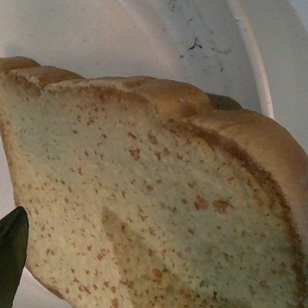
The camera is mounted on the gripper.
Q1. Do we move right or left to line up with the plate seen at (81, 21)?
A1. Left.

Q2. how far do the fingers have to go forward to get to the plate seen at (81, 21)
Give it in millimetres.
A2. 75 mm.

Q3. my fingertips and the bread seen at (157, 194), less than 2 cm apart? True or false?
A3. True.

